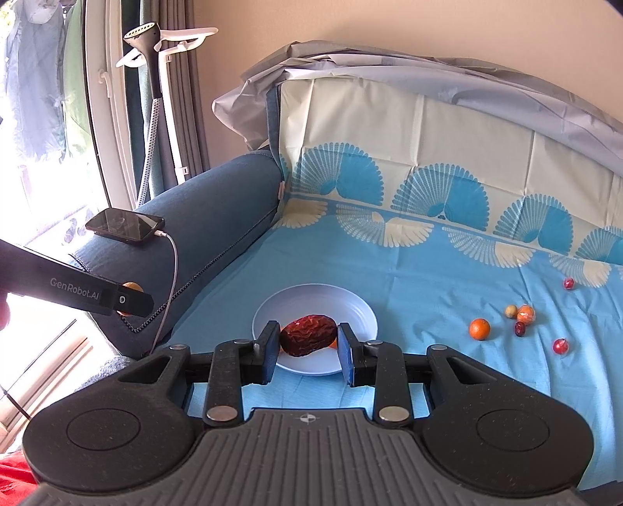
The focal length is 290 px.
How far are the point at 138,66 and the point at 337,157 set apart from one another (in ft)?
2.431

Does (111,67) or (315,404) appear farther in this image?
(111,67)

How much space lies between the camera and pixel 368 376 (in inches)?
3.61

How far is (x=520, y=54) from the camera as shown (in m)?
0.530

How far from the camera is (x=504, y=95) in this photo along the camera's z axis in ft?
1.716

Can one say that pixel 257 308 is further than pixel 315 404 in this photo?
Yes

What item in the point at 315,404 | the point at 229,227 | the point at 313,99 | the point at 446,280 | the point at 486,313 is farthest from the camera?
the point at 313,99

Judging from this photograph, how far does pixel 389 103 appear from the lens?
0.656m

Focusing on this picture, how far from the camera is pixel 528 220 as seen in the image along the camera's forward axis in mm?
622

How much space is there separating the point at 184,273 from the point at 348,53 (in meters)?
0.706

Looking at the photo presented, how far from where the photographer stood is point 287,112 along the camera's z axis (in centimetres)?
76.4

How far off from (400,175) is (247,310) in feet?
1.687

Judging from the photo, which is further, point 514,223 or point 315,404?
point 514,223

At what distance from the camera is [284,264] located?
0.618m

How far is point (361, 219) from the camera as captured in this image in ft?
2.511

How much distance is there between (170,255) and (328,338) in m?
0.404

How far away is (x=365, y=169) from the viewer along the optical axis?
2.436 ft

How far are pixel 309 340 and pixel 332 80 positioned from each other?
766 millimetres

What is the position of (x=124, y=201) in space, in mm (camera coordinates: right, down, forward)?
(-809, -261, 1071)

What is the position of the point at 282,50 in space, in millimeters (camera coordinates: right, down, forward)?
(-80, -621, 695)

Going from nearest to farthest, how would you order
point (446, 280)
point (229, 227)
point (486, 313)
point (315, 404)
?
point (315, 404)
point (486, 313)
point (446, 280)
point (229, 227)

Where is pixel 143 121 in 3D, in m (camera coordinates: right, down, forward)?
(-0.580, -0.489, 0.818)

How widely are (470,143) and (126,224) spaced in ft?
2.582
